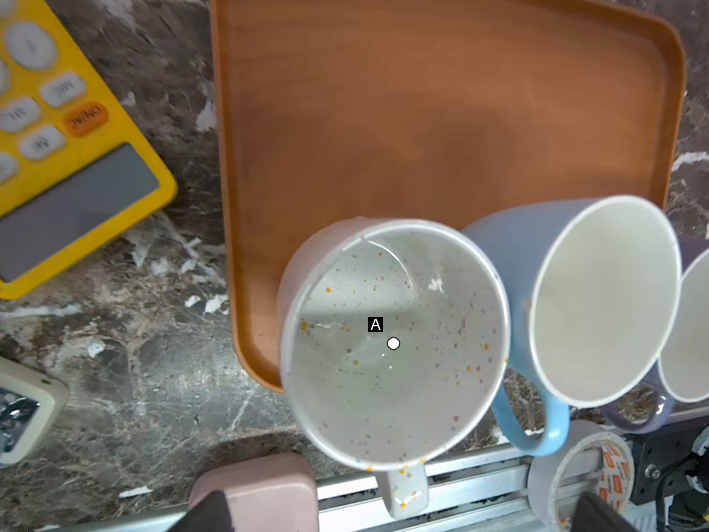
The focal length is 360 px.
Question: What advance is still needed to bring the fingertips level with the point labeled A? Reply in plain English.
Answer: Around 5 in to go.

